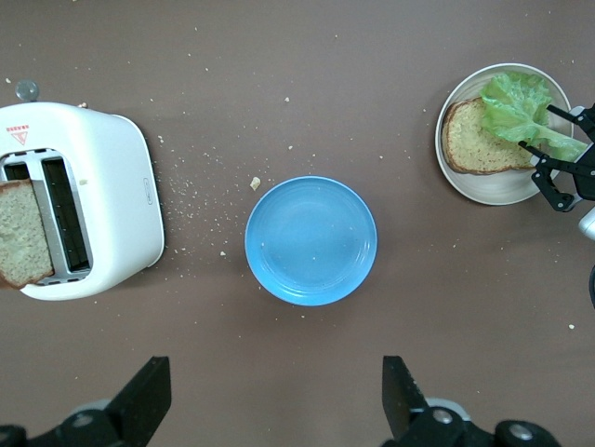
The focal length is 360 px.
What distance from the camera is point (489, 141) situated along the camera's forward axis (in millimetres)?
514

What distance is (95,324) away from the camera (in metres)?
0.588

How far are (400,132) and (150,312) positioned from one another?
1.591ft

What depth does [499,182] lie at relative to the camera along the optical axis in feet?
1.759

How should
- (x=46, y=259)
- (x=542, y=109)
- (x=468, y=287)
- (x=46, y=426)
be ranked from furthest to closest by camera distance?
(x=46, y=426) > (x=468, y=287) > (x=542, y=109) > (x=46, y=259)

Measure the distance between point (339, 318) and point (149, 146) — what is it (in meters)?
0.399

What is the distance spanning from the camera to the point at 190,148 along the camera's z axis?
1.773 ft

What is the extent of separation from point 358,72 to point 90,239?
41.6cm

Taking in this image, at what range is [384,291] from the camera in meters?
0.576

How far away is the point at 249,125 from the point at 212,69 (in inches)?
3.75

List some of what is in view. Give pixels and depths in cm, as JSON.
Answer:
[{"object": "blue plate", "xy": [312, 240], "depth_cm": 55.8}]

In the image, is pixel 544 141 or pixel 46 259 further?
pixel 544 141

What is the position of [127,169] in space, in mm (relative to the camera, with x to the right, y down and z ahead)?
(-221, -73, 458)

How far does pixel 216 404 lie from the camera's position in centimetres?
61.1

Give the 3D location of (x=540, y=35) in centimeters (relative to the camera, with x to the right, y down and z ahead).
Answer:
(34.5, -27.5, 51.3)

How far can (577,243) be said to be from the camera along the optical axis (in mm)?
561

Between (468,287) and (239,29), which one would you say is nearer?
(239,29)

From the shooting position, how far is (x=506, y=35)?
514mm
